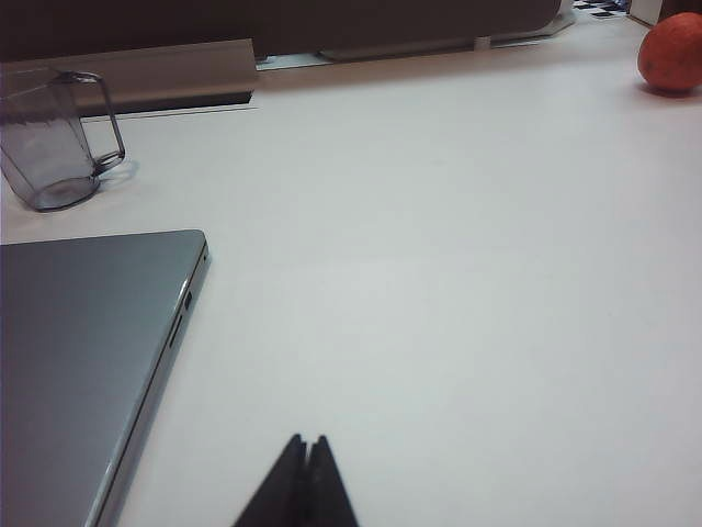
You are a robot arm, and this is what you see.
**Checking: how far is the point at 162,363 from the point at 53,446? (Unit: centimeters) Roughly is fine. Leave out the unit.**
6

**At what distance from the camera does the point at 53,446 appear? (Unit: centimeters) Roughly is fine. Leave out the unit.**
22

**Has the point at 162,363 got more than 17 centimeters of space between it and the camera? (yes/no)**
Yes.

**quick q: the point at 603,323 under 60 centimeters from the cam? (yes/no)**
Yes.

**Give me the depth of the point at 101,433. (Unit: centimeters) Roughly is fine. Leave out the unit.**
22

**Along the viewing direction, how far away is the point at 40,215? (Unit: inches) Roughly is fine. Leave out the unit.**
17

